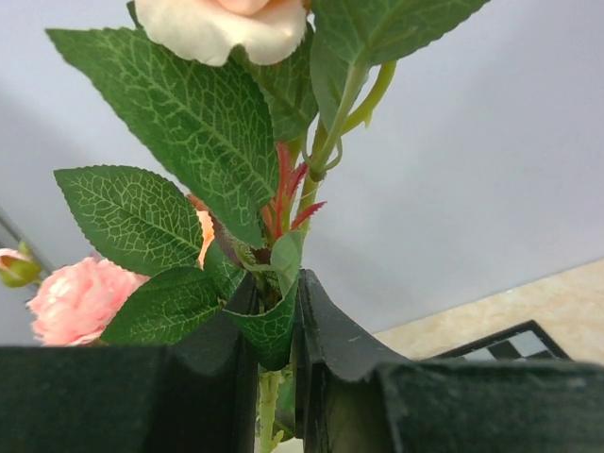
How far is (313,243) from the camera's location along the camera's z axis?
605 millimetres

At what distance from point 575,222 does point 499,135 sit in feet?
0.751

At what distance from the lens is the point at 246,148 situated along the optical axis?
0.285 ft

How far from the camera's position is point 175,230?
13.0 cm

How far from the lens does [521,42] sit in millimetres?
492

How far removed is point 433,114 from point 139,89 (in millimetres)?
507

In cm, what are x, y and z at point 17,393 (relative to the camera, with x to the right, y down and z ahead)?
(-2.2, 1.3, 3.0)

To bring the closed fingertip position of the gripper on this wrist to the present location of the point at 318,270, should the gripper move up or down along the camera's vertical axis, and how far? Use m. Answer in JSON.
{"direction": "down", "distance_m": 0.048}

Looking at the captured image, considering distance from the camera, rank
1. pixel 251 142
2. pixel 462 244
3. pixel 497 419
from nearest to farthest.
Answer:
1. pixel 497 419
2. pixel 251 142
3. pixel 462 244

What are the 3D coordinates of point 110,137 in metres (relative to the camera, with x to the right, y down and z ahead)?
(-0.231, -0.108, 0.478)

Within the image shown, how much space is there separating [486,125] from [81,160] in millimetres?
518

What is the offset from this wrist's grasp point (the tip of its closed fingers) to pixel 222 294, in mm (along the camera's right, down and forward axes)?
(-18, 2, -21)

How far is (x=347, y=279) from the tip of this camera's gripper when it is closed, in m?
0.516

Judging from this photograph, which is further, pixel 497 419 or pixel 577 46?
pixel 577 46

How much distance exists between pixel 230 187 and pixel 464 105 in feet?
1.668

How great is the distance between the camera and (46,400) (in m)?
0.030

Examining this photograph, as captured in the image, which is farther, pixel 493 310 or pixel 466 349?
pixel 493 310

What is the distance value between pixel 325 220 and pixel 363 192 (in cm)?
6.7

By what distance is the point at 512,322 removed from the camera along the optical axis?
2.191 feet

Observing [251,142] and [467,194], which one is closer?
[251,142]

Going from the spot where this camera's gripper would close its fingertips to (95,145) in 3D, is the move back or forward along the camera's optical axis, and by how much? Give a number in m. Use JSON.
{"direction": "forward", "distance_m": 0.331}

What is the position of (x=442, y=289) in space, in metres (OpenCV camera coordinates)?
(0.234, 0.105, 0.696)

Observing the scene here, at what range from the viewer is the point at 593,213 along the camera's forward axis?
655mm

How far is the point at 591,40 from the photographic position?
50.2cm

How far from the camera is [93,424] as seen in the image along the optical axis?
0.096ft

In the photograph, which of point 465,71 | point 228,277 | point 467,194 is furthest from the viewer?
point 467,194

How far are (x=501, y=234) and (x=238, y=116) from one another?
654mm
